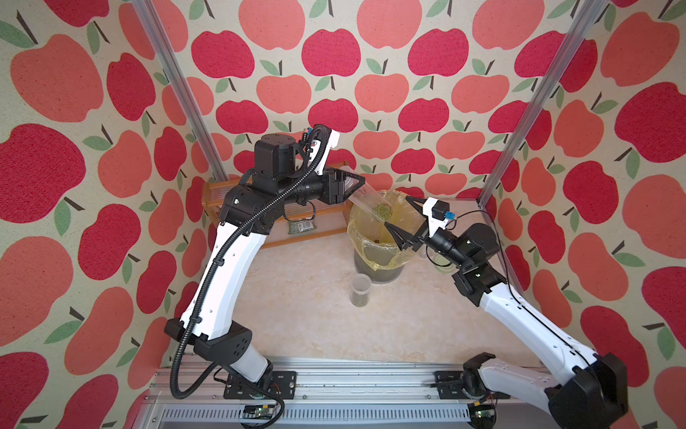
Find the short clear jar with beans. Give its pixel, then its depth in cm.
(361, 290), 82.2 cm
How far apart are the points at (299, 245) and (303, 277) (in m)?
0.15
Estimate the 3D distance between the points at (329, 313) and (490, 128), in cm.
91.3
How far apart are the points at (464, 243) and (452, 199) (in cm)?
81.1
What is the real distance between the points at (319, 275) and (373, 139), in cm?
57.3
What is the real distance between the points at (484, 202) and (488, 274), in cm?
80.5
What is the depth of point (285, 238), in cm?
109.0
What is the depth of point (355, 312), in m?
0.90
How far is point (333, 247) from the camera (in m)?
1.07
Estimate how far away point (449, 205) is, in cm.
54.2
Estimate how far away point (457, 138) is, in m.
1.03
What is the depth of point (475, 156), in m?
1.10
